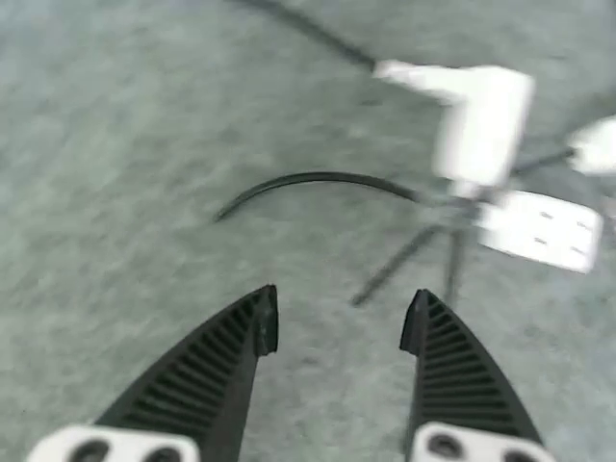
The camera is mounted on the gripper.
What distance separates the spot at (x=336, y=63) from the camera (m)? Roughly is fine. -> Depth: 0.20 m.
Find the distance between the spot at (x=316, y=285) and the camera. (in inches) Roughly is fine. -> About 8 in from the camera.
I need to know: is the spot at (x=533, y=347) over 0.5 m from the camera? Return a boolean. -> false
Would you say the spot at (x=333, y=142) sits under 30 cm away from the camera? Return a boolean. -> true
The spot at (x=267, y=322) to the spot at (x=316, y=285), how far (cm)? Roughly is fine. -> Looks like 9 cm.
